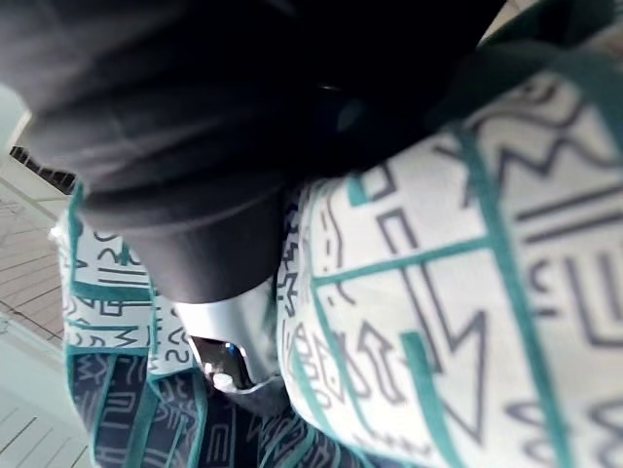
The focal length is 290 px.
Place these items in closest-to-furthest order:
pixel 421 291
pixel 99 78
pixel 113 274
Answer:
pixel 99 78, pixel 421 291, pixel 113 274

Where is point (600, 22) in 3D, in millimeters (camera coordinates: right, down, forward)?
(82, -61, 77)

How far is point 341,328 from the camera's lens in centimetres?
6.8

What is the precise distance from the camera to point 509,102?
0.064 m

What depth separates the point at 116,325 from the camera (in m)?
0.100

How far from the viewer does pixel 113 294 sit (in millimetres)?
94

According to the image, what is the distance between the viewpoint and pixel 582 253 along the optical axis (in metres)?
0.051

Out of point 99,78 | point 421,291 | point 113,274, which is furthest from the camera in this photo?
point 113,274

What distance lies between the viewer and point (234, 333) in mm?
71

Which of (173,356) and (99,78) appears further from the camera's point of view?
(173,356)

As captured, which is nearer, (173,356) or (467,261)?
(467,261)

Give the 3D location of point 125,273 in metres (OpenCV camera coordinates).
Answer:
(-0.055, 0.009, 0.090)

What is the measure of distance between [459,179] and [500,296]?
32 millimetres

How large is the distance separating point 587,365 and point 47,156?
105 millimetres

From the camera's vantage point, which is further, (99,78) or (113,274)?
(113,274)

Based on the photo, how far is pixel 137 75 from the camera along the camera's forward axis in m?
0.048

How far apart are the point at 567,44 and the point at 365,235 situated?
0.281 ft

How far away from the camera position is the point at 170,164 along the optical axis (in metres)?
0.056

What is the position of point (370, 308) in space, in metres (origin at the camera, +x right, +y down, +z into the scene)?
(0.017, 0.016, 0.076)

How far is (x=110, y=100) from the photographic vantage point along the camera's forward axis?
0.162 feet

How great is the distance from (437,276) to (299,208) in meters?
0.035

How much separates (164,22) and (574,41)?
112 mm
